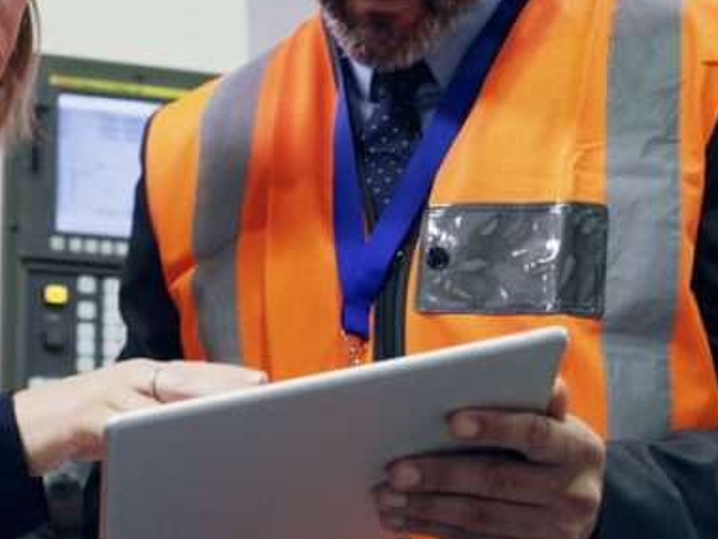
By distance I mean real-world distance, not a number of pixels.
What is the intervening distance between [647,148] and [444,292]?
0.16 metres

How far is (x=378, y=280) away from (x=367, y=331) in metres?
0.03

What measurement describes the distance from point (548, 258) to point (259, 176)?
23cm

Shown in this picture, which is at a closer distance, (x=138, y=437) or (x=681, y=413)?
(x=138, y=437)

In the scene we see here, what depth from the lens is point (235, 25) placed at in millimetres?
2368

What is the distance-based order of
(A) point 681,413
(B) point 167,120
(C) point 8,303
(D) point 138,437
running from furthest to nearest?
(C) point 8,303 → (B) point 167,120 → (A) point 681,413 → (D) point 138,437

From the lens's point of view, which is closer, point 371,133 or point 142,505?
point 142,505

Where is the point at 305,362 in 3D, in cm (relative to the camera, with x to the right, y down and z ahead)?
(-4, 6, 136)

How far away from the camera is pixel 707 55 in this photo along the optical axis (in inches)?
53.5

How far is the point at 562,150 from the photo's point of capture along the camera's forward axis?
53.0 inches

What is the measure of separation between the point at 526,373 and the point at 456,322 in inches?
9.9

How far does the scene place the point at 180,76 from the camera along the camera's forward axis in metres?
2.29

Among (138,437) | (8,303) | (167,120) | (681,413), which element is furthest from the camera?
(8,303)

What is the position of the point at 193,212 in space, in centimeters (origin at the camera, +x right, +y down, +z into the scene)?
(-12, -4, 145)

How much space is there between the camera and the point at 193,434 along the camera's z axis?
1.03 m

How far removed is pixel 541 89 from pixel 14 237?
0.90 meters

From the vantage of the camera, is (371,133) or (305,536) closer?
(305,536)

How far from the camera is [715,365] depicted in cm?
135

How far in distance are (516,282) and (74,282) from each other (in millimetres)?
929

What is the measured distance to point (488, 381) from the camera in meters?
1.05

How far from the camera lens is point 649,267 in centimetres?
131

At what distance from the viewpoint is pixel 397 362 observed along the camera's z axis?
3.27 ft

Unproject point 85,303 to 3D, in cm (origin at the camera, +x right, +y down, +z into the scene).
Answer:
(-29, 4, 213)
